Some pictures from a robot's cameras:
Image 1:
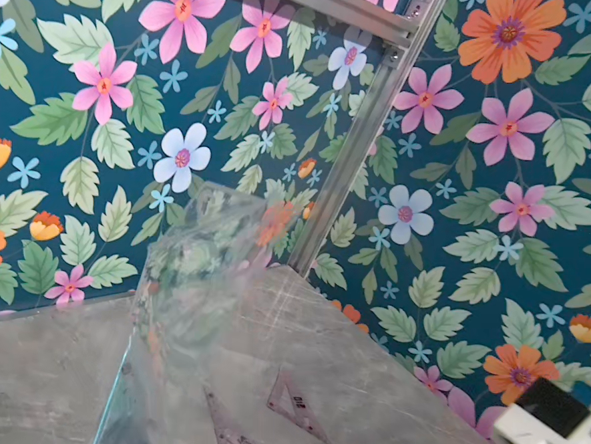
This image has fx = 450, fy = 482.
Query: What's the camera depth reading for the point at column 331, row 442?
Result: 531 mm
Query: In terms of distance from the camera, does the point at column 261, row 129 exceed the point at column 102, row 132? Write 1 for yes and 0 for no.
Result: 1
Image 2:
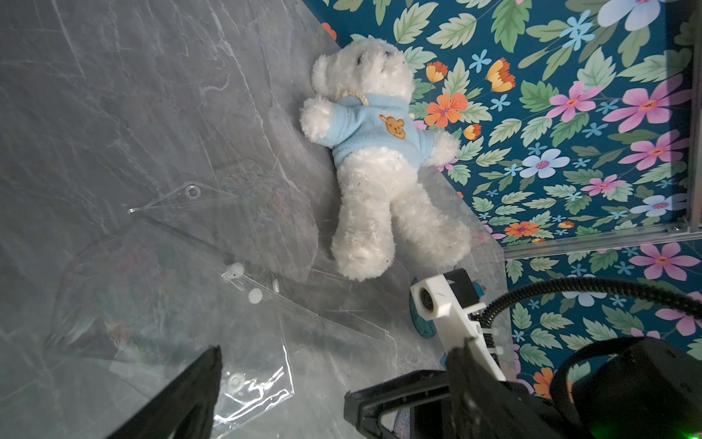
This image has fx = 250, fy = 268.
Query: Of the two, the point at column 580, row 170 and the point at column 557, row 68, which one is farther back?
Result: the point at column 580, row 170
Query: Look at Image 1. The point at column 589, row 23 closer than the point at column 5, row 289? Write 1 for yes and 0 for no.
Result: 0
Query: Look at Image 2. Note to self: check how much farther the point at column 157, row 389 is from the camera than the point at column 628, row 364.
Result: 26 mm
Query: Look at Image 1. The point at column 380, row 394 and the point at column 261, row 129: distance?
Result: 383 mm
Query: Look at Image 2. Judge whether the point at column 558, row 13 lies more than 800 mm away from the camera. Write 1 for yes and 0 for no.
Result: 0
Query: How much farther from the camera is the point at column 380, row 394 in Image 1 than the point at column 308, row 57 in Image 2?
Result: 296 mm
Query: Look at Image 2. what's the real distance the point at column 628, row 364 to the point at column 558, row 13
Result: 438 mm
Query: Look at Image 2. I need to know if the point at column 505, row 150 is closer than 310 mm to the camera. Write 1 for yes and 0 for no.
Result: 0
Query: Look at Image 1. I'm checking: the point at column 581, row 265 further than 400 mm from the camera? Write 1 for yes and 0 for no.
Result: 1
